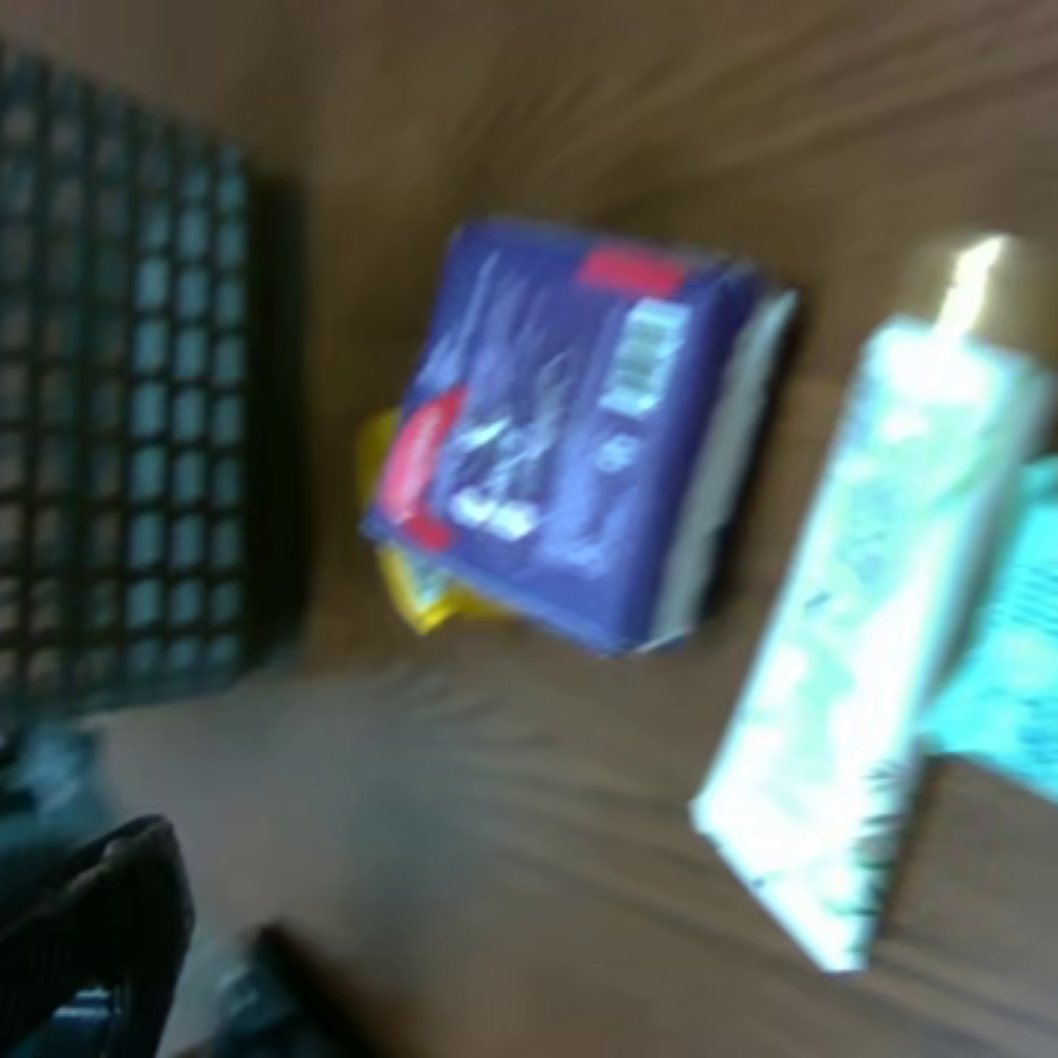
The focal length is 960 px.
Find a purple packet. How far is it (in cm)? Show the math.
Position in the image: (589, 392)
Endpoints: (517, 610), (632, 245)
Size in the image = √((632 - 517)² + (610 - 245)²) = 383 px
Physical size ≈ 12.3 cm
Depth = focal length × physical size / size in the image = 960 × 12.3 / 383 = 30.8 cm
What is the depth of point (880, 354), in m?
0.26
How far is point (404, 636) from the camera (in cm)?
49.8
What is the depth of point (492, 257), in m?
0.33
